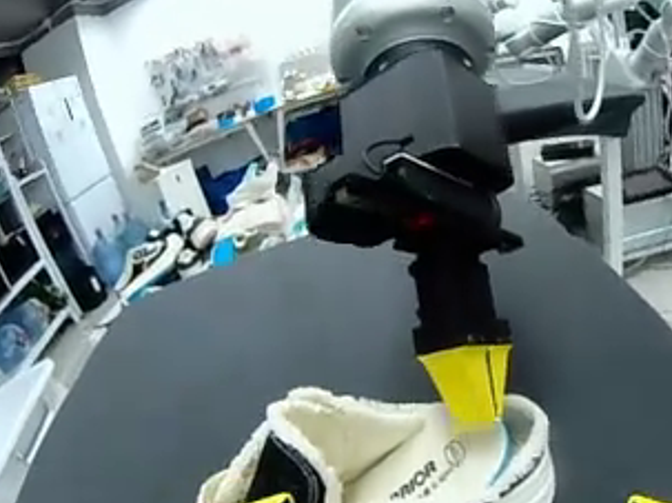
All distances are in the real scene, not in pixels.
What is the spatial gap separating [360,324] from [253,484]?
26.6 centimetres

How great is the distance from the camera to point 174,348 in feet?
1.810

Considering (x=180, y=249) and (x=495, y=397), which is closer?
(x=495, y=397)

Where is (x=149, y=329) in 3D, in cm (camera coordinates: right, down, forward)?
(-27.3, 9.7, 63.6)

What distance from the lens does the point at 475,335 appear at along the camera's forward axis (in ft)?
0.639

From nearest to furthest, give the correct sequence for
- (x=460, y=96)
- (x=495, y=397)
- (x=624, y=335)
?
(x=495, y=397) < (x=460, y=96) < (x=624, y=335)

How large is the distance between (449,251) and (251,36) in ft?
15.243

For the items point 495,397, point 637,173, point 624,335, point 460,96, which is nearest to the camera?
point 495,397

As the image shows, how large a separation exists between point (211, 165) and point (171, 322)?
4.113m

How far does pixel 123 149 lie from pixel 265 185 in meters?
3.517

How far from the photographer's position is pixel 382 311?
45.6 centimetres

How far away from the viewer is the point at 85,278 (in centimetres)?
348.9

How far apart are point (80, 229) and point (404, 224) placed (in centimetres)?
422.9

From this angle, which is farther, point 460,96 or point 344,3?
point 344,3

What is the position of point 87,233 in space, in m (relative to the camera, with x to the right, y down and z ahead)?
(-2.304, -0.261, 3.890)

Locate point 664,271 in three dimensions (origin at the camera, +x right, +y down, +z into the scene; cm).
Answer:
(125.7, 3.4, 150.2)

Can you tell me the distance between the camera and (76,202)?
3.844m

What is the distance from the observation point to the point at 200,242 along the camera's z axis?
4.791 feet

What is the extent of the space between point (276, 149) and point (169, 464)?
13.909 ft

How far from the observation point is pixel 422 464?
0.685ft

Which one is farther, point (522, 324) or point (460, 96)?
point (522, 324)

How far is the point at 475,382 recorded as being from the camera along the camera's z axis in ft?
0.617

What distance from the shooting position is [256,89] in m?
4.397
